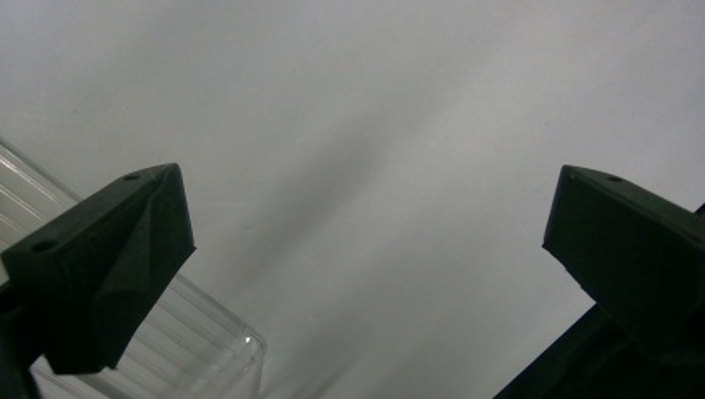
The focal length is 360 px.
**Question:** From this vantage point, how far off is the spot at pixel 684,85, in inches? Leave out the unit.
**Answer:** 7.2

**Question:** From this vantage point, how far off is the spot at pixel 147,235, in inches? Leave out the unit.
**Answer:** 2.8

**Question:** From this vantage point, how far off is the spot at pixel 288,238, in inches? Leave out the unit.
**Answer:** 6.8

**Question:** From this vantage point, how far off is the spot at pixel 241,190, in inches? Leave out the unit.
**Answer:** 6.5

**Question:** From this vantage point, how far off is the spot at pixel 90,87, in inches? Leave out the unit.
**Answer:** 5.8

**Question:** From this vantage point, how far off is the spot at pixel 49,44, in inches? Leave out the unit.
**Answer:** 5.6

